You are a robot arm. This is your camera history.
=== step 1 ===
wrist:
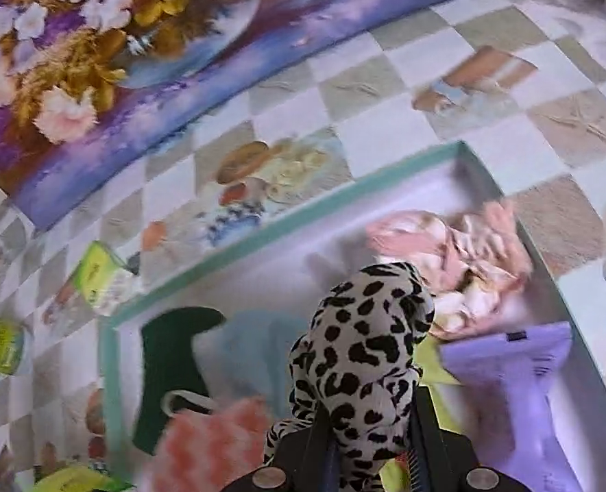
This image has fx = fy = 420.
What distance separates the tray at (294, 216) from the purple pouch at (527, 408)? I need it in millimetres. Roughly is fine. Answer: 177 millimetres
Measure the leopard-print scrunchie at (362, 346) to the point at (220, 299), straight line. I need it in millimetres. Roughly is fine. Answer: 209 millimetres
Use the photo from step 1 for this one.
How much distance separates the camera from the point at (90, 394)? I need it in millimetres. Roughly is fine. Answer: 328 millimetres
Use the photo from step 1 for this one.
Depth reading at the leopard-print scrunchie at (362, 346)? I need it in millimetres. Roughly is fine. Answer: 102 millimetres
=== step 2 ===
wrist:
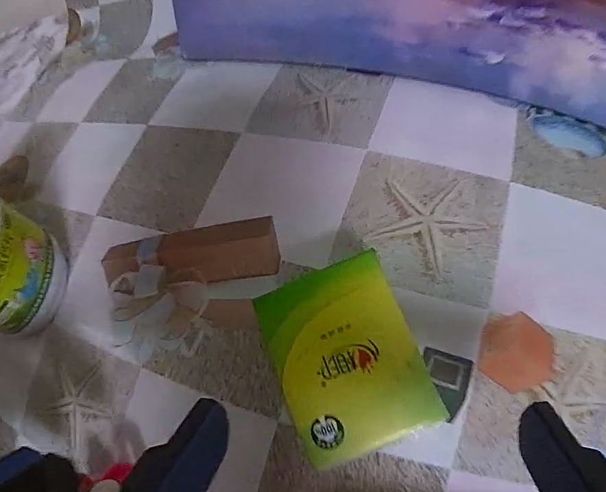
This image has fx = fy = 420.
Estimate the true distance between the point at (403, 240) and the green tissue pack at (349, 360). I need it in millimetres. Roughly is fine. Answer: 61 millimetres
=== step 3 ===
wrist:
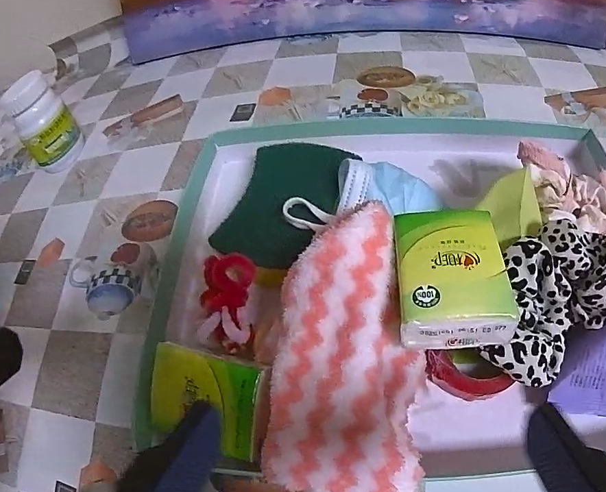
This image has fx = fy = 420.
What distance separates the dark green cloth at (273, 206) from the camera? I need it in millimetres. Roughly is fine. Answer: 255 millimetres
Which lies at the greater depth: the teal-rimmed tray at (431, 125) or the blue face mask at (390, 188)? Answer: The teal-rimmed tray
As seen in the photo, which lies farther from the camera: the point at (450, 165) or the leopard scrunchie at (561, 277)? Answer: The point at (450, 165)
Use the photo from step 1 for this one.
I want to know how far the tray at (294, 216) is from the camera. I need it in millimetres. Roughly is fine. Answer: 267 millimetres
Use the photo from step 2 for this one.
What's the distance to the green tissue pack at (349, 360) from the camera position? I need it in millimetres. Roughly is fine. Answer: 129 millimetres
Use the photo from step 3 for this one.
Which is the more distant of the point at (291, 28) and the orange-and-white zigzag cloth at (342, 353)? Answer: The point at (291, 28)
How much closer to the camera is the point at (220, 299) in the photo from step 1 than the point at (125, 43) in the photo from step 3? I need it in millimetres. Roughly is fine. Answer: 224 millimetres
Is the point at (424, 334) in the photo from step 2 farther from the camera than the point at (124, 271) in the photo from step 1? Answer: Nope
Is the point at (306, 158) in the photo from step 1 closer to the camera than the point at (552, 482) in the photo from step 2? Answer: Nope
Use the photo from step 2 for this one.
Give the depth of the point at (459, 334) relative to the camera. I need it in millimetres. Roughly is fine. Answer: 148 millimetres
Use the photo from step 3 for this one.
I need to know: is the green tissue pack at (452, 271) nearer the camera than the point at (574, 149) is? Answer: Yep
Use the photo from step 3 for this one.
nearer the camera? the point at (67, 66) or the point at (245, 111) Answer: The point at (245, 111)
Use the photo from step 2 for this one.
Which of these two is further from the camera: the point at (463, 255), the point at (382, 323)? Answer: The point at (463, 255)
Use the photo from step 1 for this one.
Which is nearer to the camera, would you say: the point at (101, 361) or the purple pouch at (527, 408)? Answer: The purple pouch at (527, 408)
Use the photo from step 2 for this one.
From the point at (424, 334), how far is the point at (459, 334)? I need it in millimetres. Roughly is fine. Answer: 13 millimetres
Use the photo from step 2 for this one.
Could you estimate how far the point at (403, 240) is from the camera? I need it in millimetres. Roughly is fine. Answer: 169 millimetres
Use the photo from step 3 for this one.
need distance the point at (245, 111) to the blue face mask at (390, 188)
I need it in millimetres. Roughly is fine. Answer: 191 millimetres
